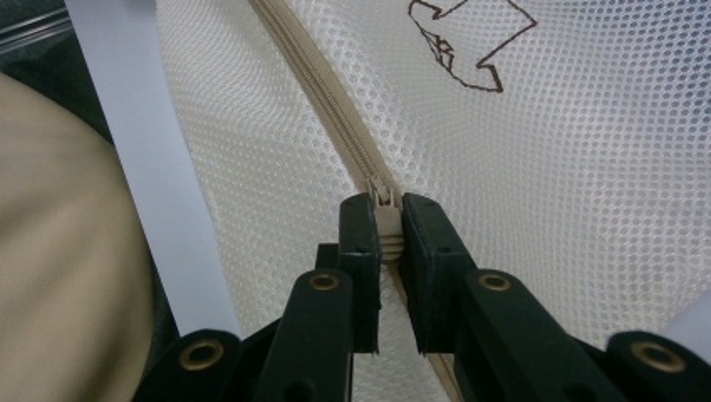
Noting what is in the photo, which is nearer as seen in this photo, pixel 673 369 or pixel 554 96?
pixel 673 369

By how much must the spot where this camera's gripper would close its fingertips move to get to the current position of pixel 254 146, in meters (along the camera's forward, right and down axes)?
(0.003, -0.041, -0.024)

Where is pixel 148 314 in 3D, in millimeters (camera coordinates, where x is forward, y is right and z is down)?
(212, -121, 67)

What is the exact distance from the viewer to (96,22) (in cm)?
22.0

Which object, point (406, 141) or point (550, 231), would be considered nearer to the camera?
point (406, 141)

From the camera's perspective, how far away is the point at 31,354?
0.168 metres

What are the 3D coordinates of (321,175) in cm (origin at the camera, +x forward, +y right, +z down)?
(9.9, -0.9, -0.7)

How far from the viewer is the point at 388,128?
10.1 cm

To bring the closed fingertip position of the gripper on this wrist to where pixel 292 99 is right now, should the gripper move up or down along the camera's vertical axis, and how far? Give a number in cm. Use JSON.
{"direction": "up", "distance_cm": 3.7}

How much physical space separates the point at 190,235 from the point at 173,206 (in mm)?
19

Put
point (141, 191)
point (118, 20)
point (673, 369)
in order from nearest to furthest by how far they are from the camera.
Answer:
point (673, 369)
point (141, 191)
point (118, 20)

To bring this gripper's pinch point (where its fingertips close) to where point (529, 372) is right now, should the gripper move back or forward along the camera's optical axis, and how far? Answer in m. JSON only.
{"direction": "back", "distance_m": 0.064}

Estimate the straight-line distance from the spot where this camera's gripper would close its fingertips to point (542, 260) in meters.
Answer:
0.064

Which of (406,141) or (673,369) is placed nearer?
(673,369)

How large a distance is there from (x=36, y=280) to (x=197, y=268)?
0.083m

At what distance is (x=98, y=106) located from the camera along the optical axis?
26.8 cm

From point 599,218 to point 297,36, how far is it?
0.125 meters

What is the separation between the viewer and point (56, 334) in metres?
0.176

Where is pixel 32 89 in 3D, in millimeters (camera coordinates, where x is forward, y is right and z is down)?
(248, -220, -76)

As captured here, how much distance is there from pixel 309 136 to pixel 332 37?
31mm

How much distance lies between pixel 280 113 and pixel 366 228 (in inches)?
2.04

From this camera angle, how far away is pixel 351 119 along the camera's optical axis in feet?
0.325

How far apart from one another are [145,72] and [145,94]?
0.046 ft

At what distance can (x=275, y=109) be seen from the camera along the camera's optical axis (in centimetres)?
11.2

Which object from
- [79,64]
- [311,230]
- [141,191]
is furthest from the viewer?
[79,64]

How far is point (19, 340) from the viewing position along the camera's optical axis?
168mm

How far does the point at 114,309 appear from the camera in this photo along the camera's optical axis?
195 millimetres
